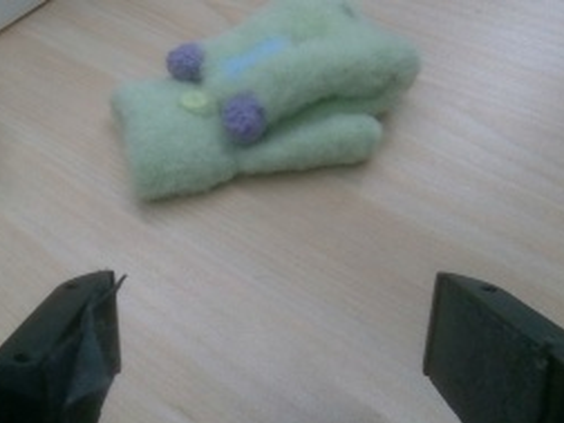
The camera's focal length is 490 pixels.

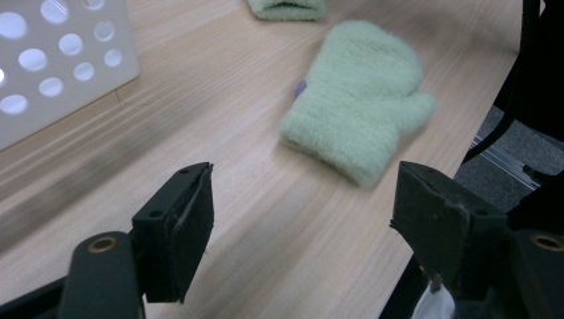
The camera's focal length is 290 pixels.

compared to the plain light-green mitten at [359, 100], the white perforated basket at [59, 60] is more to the left in this shot.
